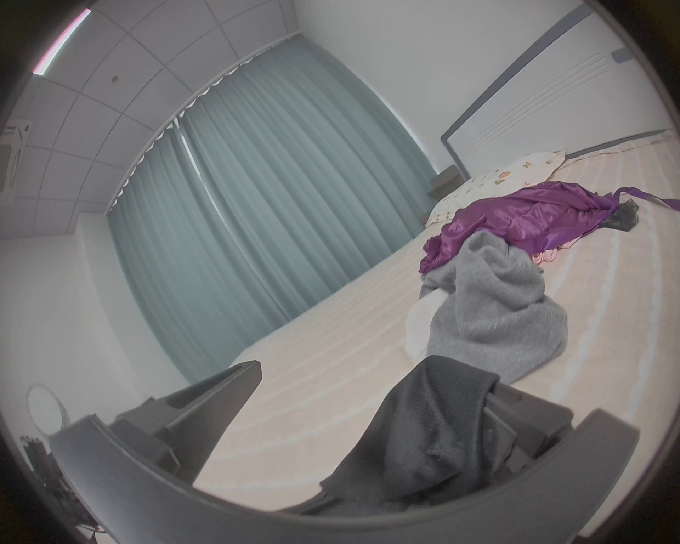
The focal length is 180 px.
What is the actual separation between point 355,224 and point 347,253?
0.223 meters

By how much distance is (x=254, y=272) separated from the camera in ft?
4.633

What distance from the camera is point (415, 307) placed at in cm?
29.4

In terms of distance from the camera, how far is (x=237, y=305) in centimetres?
144.6

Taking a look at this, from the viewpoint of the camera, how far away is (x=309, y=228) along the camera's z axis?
4.499ft

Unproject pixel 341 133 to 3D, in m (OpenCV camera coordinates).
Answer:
(0.014, -1.119, 1.267)

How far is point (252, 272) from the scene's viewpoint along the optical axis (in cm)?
141.1

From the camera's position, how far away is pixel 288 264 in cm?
140.8

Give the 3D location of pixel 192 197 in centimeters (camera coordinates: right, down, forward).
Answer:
(-134.2, -68.5, 131.8)

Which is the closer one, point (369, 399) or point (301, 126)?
point (369, 399)

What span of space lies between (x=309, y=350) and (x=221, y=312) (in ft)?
4.433

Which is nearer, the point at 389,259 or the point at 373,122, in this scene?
the point at 389,259

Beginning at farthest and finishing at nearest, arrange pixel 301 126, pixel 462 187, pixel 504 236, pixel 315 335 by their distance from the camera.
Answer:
1. pixel 301 126
2. pixel 462 187
3. pixel 315 335
4. pixel 504 236

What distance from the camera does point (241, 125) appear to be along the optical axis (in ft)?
4.055

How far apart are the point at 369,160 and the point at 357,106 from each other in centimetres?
55.2

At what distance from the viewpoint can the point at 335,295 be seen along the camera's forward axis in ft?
3.355

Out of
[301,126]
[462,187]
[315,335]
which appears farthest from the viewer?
[301,126]

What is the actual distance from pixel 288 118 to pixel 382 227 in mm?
1220

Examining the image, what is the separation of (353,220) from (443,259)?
113.8cm

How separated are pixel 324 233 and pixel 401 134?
1.069 m

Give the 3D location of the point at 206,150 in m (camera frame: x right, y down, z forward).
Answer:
(-1.222, -1.119, 1.260)

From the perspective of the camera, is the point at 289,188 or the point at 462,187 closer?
the point at 462,187

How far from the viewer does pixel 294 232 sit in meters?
1.375
